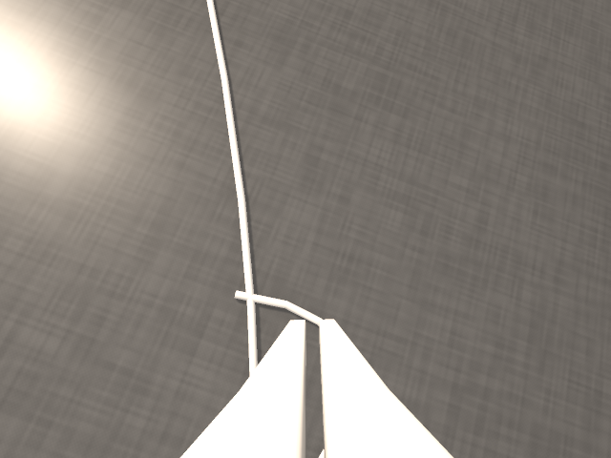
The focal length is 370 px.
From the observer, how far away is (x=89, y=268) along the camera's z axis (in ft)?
0.458

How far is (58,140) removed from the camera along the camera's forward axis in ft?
0.496

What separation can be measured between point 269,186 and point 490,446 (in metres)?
0.133

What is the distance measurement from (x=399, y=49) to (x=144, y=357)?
0.182 metres

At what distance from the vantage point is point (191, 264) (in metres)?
0.145

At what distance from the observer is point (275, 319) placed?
0.144 meters

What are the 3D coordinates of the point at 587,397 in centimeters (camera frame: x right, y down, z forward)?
(11.6, 6.9, 15.3)

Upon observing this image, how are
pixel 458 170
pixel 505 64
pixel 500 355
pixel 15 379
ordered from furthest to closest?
pixel 505 64 > pixel 458 170 > pixel 500 355 > pixel 15 379

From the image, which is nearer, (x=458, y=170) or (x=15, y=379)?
(x=15, y=379)

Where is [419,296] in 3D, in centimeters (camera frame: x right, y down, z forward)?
(4.7, 2.8, 15.5)

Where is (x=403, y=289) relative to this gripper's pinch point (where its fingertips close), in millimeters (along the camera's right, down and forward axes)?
(38, -9, 33)

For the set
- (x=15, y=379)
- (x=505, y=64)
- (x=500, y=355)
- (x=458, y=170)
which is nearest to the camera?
(x=15, y=379)

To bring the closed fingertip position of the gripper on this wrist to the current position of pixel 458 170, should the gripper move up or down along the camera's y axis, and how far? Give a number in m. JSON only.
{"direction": "up", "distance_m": 0.061}

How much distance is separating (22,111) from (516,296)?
0.220 meters

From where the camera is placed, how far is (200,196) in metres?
0.153

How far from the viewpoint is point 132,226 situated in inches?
5.75

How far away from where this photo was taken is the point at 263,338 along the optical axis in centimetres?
14.2

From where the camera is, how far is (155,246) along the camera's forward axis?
14.5cm

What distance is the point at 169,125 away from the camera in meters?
0.160

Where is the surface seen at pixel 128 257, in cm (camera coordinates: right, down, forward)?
(-6.8, 1.1, 14.3)

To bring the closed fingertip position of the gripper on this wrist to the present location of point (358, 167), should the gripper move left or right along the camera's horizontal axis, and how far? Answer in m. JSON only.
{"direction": "right", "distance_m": 0.021}

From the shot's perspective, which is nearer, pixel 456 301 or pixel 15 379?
pixel 15 379

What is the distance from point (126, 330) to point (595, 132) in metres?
0.238

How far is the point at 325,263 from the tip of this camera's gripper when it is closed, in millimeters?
37

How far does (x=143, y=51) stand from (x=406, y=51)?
4.96 inches

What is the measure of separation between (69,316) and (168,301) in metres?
0.034
